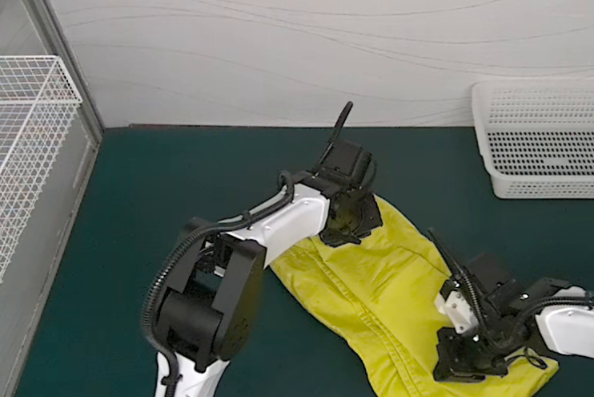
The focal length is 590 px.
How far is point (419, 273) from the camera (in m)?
0.968
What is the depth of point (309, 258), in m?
1.012
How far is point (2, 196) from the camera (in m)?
0.650
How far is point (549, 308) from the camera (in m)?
0.633
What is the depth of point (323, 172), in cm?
84.9
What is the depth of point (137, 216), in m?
1.103
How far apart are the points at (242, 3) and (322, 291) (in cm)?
51.6
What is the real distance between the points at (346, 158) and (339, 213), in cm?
9.8
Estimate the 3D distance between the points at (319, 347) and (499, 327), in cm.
36.4
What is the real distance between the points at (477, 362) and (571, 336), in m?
0.201
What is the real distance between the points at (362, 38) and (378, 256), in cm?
41.2
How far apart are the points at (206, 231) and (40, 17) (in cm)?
65.8
